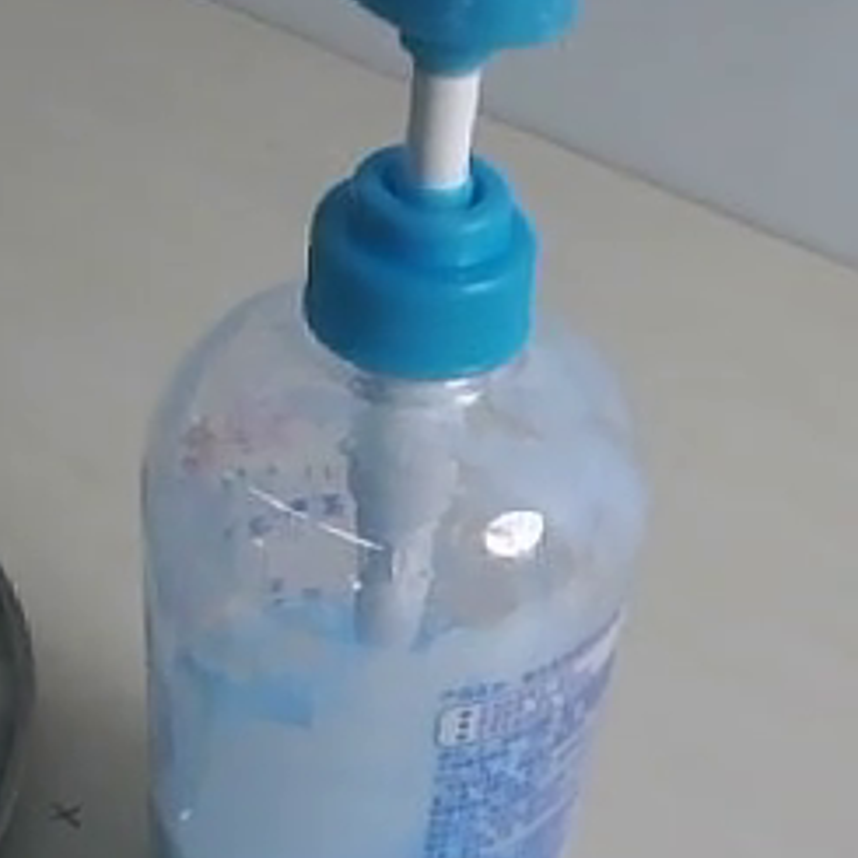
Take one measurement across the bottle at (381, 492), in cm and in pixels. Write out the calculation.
True size ≈ 8.2 cm
Opposite edges: (145, 492), (642, 492)
Size in pixels = 642 - 145 = 497 px
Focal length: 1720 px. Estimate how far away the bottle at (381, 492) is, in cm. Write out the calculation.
Distance from the camera = focal length * true size / size in pixels = 1720 * 8.2 / 497 = 28.4 cm
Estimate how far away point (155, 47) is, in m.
0.699
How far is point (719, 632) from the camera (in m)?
0.512
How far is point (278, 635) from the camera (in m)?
0.270
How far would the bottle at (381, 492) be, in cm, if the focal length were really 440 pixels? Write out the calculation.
Distance from the camera = focal length * true size / size in pixels = 440 * 8.2 / 497 = 7.3 cm
